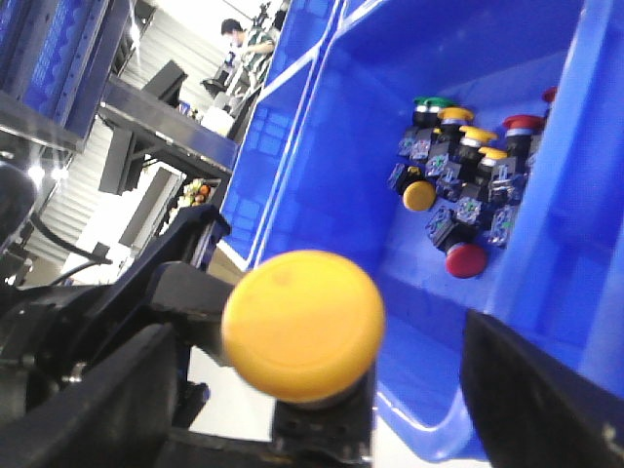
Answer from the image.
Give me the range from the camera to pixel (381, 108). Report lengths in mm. Approximately 625mm.
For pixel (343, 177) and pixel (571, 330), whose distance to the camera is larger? Pixel (343, 177).
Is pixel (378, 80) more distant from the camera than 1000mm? No.
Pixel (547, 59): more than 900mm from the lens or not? No.
